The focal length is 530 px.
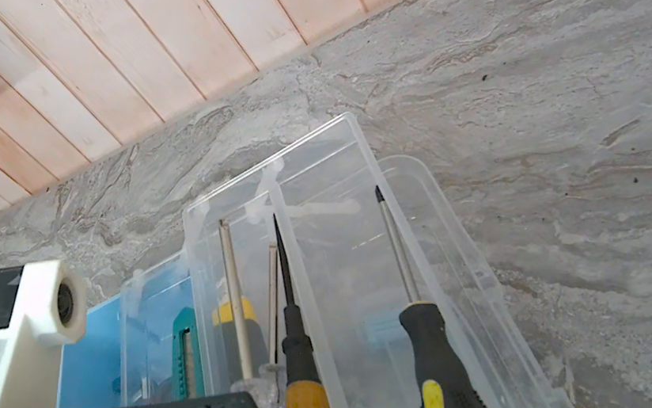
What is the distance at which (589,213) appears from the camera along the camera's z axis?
394 mm

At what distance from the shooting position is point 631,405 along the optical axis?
33.9cm

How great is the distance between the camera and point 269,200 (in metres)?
0.358

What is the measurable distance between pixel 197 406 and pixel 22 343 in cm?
8.4

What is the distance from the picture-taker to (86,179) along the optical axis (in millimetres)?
675

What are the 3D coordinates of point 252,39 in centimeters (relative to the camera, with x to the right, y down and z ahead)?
(-8.6, -18.0, 61.6)

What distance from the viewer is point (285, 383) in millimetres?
282

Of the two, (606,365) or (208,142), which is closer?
(606,365)

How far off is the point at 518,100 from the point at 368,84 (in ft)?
0.413

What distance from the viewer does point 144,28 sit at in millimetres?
585

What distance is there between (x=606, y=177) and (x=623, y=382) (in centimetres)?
11.7

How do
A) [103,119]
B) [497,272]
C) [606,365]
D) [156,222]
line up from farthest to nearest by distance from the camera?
1. [103,119]
2. [156,222]
3. [497,272]
4. [606,365]

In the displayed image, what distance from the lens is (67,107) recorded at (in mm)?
650

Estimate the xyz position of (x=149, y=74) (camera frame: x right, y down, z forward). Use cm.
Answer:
(-21.8, -15.2, 63.2)

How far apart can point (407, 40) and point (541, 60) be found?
116 millimetres

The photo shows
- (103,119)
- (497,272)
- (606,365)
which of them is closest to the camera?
(606,365)

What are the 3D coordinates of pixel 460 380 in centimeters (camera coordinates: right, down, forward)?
(4.7, 6.4, 24.5)

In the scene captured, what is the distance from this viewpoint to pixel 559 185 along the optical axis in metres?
0.409

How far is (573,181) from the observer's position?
0.407 meters

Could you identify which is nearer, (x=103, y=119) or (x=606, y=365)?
(x=606, y=365)

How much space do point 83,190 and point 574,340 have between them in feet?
1.799

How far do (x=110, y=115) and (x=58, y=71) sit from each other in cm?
9.1

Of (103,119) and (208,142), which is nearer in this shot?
(208,142)
